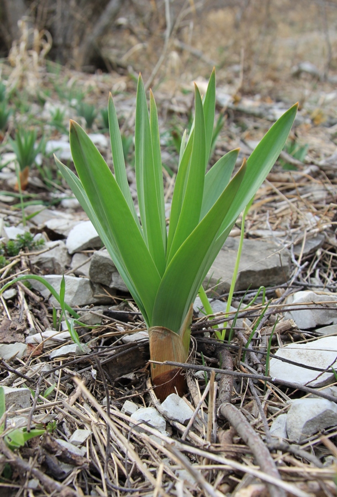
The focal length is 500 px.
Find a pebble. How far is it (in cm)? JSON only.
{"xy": [69, 350], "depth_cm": 42.7}
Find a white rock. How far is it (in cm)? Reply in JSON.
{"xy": [72, 290], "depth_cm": 51.7}
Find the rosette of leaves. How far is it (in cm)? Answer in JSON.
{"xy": [190, 218], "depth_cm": 36.3}
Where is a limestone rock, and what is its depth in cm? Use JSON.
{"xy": [250, 265], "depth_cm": 53.4}
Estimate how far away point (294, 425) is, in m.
0.350
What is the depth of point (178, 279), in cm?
35.0
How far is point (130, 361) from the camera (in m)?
0.422
